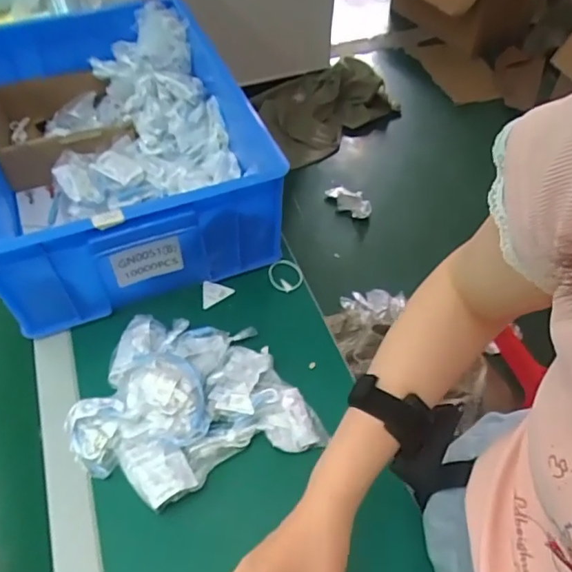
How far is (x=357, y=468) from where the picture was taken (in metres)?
0.397

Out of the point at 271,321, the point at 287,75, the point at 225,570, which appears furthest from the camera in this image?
the point at 287,75

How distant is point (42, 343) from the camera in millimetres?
636

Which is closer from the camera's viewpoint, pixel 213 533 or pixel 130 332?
pixel 213 533

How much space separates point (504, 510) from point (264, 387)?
0.303m

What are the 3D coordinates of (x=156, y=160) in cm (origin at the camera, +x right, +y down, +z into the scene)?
(-18.5, -17.8, 75.5)

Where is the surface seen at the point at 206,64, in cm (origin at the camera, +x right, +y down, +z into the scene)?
(-11.0, -30.7, 73.3)

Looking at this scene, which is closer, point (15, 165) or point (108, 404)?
point (108, 404)

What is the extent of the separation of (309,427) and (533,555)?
28.7 centimetres

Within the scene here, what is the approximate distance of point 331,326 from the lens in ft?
4.673

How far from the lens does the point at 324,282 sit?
5.609 feet

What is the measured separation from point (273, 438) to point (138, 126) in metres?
0.474

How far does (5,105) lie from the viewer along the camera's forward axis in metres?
0.818

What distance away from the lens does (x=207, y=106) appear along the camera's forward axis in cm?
74.3

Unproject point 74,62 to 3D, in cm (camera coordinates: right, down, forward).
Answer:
(-32.9, -34.7, 81.8)

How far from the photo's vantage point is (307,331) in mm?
658

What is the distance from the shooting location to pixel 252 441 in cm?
56.0

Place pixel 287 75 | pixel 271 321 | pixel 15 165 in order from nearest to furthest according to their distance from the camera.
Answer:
1. pixel 271 321
2. pixel 15 165
3. pixel 287 75

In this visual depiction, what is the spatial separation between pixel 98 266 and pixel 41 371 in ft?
0.499

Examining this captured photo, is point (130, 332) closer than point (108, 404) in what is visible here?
No

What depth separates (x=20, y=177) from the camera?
74.6 centimetres

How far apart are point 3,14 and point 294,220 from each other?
3.130 ft
